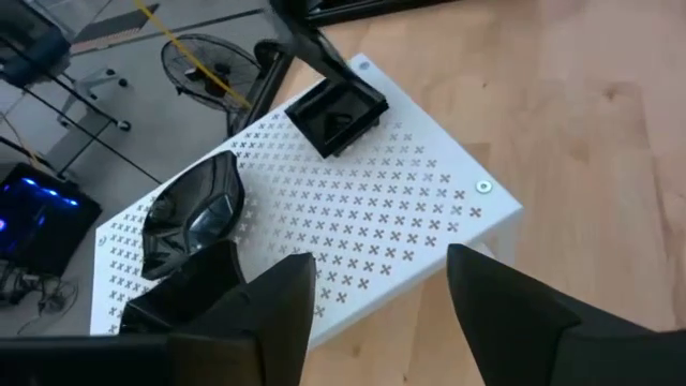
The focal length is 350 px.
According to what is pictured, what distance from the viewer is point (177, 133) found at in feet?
7.68

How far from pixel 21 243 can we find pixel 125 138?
3.275ft

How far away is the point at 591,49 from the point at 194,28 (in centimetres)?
343.3

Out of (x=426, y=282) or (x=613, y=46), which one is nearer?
(x=426, y=282)

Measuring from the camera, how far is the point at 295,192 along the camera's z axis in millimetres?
270

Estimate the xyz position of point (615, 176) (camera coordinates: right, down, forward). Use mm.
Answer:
(250, -19, 317)

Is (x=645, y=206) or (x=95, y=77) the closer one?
(x=645, y=206)

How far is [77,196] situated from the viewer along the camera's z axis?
2135mm

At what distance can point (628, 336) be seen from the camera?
0.150 feet

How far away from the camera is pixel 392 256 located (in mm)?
213

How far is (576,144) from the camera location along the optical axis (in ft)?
1.14

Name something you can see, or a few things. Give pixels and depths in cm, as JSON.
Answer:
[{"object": "rounded glossy black plate", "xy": [198, 209], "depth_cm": 26.1}]

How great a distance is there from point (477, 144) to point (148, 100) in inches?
118.89

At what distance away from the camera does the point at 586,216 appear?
31.0 cm

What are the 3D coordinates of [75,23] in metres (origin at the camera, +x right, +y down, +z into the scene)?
(-3.238, -2.080, 4.103)

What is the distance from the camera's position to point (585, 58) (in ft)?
1.29

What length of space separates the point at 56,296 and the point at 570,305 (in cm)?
251.1

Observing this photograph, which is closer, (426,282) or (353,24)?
(426,282)
